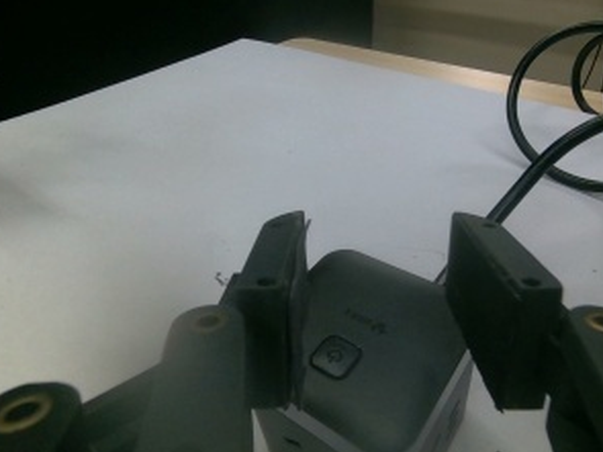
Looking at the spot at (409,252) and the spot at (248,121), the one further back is the spot at (248,121).
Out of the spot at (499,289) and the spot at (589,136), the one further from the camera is the spot at (589,136).
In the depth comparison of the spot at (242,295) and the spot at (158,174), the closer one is the spot at (242,295).
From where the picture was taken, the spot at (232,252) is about 0.259 meters away.
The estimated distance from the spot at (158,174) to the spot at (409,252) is 0.201 meters.
